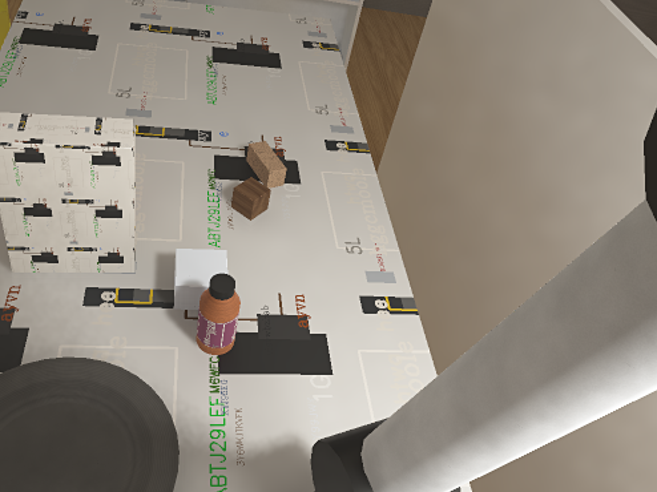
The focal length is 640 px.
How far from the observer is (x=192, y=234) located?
3.041 feet

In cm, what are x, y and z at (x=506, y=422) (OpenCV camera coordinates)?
(9.2, 9.1, 33.9)

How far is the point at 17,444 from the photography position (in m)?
0.654

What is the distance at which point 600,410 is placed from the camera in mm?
303

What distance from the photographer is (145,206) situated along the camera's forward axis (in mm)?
948

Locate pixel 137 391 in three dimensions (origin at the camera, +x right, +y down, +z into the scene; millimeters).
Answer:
(-216, 165, 716)

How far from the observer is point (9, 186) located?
2.349 ft

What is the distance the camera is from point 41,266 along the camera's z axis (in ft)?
2.669

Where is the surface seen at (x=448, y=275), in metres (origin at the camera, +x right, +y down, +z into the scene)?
(0.257, 0.064, 1.389)

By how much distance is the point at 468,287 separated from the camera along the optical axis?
1296 mm

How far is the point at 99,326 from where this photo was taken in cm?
78.2

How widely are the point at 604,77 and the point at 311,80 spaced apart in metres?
0.580

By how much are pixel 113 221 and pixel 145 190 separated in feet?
0.655

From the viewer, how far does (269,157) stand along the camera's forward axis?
3.394 feet
